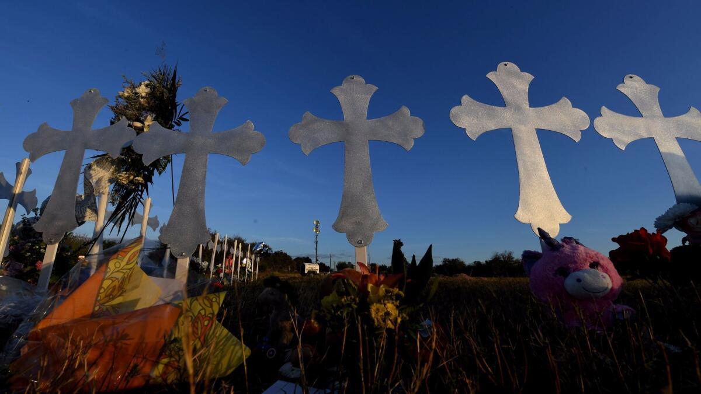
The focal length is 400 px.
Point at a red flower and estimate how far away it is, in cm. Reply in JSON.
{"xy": [368, 278], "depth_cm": 102.1}
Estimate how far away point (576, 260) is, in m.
1.305
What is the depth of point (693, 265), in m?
1.353
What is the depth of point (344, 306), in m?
0.961
